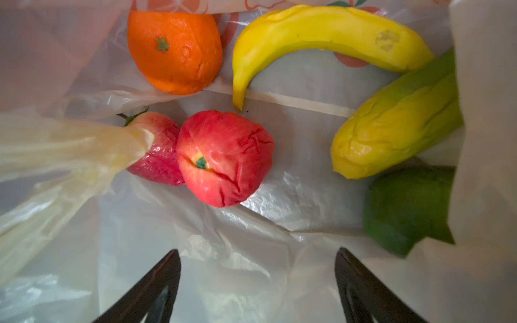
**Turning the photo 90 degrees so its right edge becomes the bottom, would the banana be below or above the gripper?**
Below

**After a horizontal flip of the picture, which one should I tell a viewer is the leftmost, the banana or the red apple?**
The banana

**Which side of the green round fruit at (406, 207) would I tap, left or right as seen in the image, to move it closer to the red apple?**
Right

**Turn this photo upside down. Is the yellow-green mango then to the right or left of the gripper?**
Left

